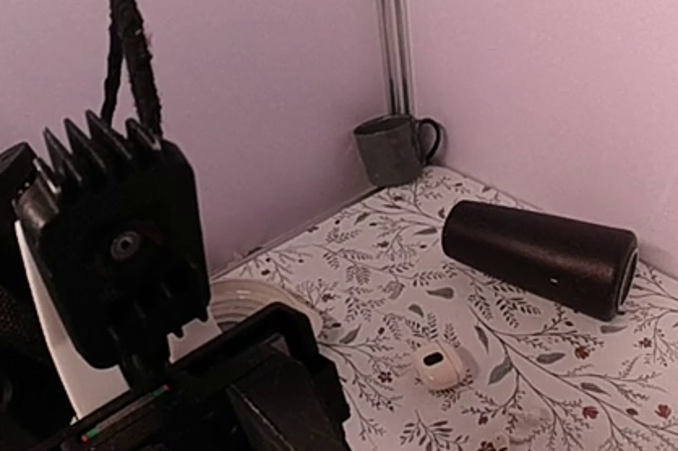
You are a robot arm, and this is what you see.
- Imagine looking back at the camera from the far side of the scene. Would the grey mug be on your right or left compared to the black cylinder at pixel [576, 263]?
= right
- If the black cylinder at pixel [576, 263] started tipping sideways toward the grey mug, which side of the black cylinder at pixel [576, 263], right or left as the camera sees it, would need a brace?
= left
- If the arm drove the camera straight at either of the grey mug or the black cylinder at pixel [576, 263] at the same speed, which would leave more time to stop before impact?
= the grey mug
- Comparing closeness to the camera, which of these claims is a mistake: the black cylinder at pixel [576, 263] is nearer or the grey mug is nearer?
= the grey mug is nearer
